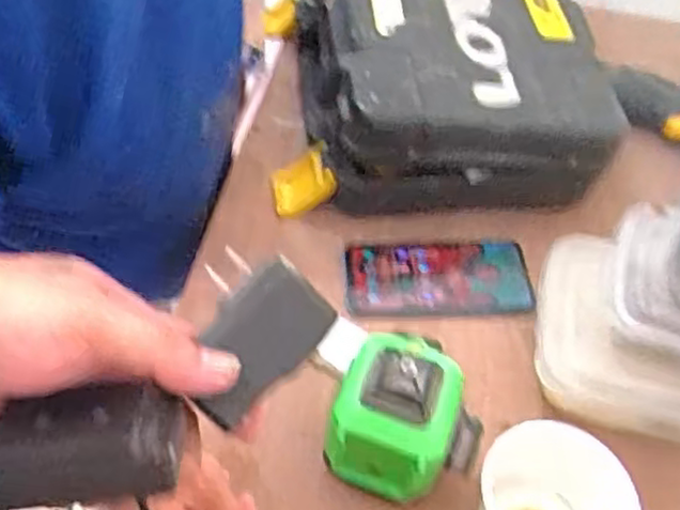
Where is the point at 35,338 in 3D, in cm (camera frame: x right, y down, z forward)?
(-11.0, 3.0, 26.6)

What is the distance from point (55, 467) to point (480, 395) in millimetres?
425

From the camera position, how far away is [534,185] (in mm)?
674

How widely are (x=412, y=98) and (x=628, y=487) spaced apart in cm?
32.5

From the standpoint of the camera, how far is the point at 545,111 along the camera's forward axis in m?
0.63

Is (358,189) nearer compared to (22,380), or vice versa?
(22,380)

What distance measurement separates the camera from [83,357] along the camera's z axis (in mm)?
275

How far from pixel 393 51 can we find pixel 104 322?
0.45 meters

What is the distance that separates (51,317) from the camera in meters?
0.27

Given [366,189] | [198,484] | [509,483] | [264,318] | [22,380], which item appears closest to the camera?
[22,380]

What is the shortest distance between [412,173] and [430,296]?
0.11m

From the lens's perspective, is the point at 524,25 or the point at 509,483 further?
the point at 524,25

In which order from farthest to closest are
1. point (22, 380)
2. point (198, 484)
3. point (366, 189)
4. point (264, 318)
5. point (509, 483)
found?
point (366, 189)
point (509, 483)
point (198, 484)
point (264, 318)
point (22, 380)

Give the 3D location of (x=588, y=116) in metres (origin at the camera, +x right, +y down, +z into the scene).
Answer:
(0.199, -0.112, 0.625)

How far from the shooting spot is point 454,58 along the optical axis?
26.05 inches

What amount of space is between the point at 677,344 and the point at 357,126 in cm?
28.5

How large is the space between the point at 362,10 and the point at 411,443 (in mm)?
406

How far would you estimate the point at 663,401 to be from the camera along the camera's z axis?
553 mm

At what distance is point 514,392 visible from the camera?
0.63 m

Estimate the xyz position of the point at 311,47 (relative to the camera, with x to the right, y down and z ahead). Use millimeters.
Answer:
(-29, -214, 778)

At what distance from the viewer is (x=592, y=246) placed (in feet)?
1.94

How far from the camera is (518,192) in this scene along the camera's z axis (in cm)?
68.3

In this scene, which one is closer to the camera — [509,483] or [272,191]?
[509,483]
